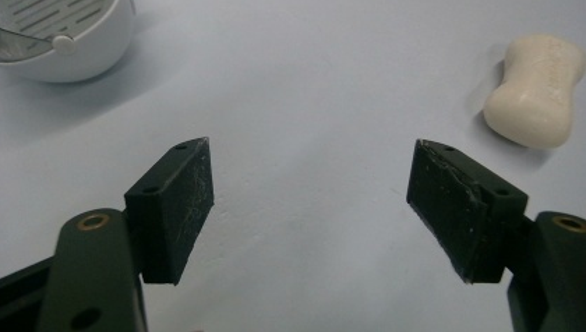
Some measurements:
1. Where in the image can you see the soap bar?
(537, 88)
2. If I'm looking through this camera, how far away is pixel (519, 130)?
7.4 inches
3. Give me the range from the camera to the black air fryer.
no black air fryer visible
